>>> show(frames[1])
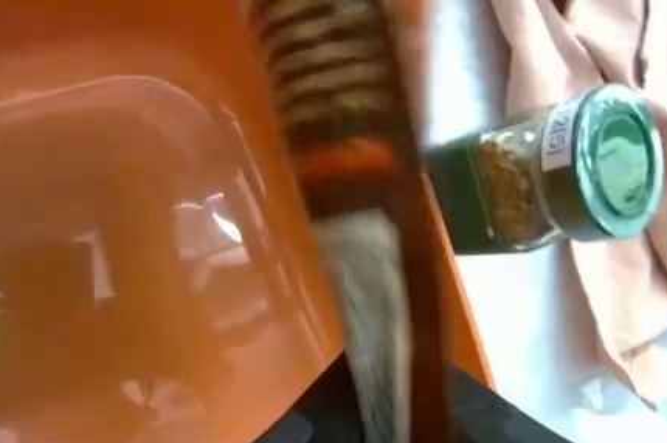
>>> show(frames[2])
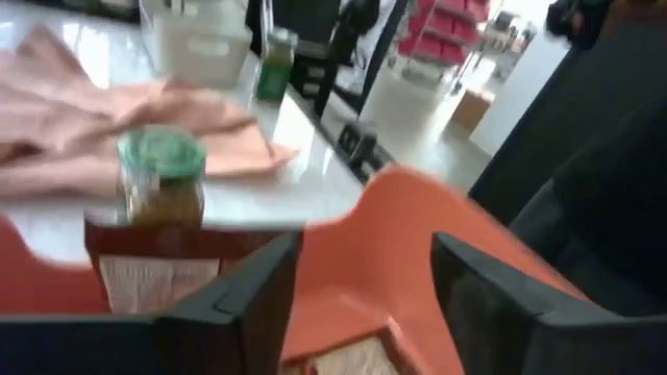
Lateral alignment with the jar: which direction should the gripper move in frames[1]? right
